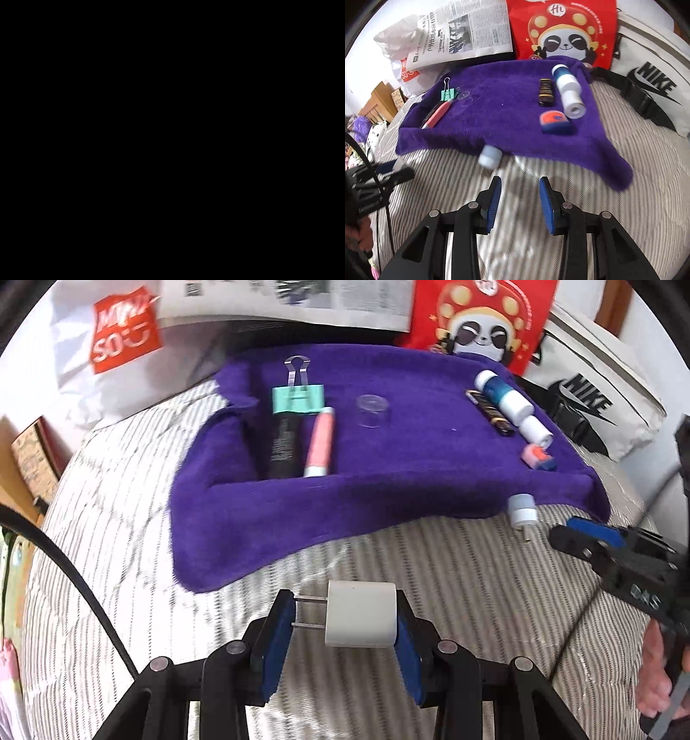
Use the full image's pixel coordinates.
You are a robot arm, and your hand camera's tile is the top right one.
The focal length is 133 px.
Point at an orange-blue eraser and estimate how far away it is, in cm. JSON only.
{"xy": [555, 122], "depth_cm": 14.8}
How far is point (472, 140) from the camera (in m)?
0.142
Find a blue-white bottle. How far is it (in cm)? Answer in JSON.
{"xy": [567, 91], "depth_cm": 17.5}
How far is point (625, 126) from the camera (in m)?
0.161
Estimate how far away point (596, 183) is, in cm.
12.4
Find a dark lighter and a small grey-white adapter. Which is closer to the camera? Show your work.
Dark lighter: pixel (545, 92), depth ≈ 20.0 cm
Small grey-white adapter: pixel (489, 158), depth ≈ 13.8 cm
Compare the depths: 13.8 < 20.0
Closer: small grey-white adapter
